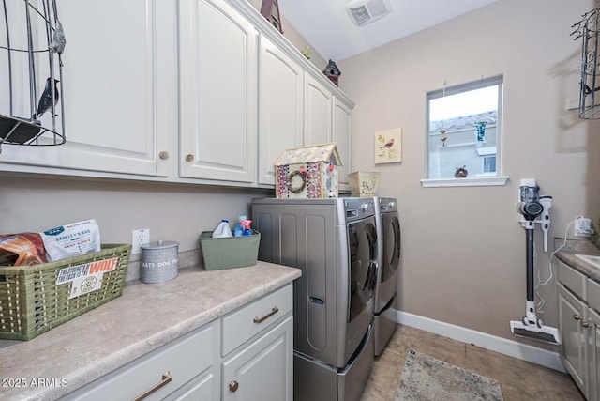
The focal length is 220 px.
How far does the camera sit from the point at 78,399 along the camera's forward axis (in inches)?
18.7

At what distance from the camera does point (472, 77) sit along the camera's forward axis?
1991mm

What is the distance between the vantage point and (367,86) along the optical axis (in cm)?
251

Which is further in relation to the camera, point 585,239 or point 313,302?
point 585,239

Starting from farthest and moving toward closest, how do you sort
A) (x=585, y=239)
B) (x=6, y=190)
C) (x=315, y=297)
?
(x=585, y=239)
(x=315, y=297)
(x=6, y=190)

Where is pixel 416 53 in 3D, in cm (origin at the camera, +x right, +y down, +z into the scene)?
(117, -146, 223)

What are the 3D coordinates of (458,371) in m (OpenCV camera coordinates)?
(1.17, 1.26, 1.64)

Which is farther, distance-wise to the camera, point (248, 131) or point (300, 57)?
point (300, 57)

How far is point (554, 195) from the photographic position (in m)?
1.69

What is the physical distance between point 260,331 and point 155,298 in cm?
43

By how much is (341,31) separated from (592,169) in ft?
7.57

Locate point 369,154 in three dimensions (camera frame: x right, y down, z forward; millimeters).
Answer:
(784, -515, 2502)

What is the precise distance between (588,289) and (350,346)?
52.8 inches

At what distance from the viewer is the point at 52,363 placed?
0.49 m

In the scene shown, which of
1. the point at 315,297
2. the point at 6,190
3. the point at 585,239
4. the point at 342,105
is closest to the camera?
the point at 6,190

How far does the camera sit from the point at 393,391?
4.89 ft

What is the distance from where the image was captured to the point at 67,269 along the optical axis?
0.67m

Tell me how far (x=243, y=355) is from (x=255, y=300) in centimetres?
20

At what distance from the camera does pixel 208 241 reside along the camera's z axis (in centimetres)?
117

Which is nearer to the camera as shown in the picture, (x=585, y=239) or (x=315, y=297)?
(x=315, y=297)

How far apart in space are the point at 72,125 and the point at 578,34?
122 inches

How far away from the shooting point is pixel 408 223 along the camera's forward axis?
7.46 feet

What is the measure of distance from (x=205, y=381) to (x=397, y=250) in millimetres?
1791
